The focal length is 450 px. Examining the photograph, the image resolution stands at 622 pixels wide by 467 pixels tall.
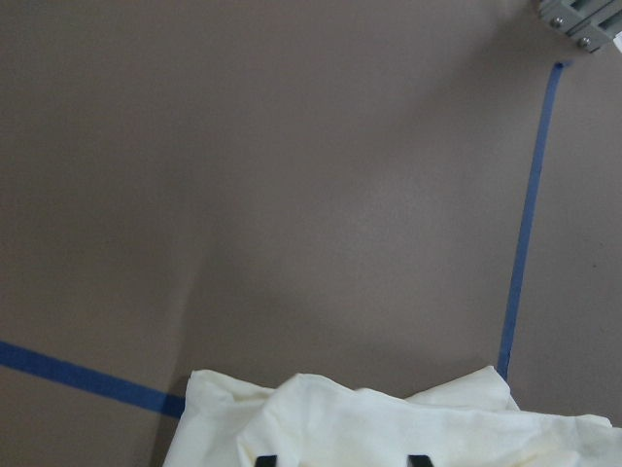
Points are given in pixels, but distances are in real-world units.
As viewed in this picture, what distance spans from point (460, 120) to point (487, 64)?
6.1cm

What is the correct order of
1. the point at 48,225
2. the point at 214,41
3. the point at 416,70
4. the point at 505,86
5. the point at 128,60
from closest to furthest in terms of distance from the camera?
the point at 48,225 < the point at 128,60 < the point at 214,41 < the point at 416,70 < the point at 505,86

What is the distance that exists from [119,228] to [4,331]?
7.0 cm

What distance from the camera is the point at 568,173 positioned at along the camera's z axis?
370mm

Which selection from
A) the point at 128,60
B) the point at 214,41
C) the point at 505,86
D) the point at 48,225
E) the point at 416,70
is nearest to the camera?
the point at 48,225

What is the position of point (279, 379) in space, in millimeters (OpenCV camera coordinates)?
(-18, 80, 251)

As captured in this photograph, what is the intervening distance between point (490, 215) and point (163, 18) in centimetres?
25.4

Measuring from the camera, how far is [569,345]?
0.334m

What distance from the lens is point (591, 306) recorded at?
350 mm

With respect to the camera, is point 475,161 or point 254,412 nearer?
point 254,412

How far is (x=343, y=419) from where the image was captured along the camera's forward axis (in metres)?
0.230

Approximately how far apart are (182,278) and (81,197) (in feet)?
0.217

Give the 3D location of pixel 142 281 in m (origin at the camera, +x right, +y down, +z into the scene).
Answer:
(-0.088, 0.024, 0.236)

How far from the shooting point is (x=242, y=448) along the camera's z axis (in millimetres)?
212

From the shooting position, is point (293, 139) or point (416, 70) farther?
point (416, 70)

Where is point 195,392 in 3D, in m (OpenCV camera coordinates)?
(-0.059, 0.079, 0.229)

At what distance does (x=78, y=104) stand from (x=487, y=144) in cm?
27.7

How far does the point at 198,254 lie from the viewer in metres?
0.248

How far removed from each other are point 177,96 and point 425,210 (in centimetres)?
17.4

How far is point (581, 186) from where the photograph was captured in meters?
0.372

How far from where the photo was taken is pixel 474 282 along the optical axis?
1.030ft

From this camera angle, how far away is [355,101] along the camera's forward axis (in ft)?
1.003

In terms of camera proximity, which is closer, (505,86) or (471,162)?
(471,162)
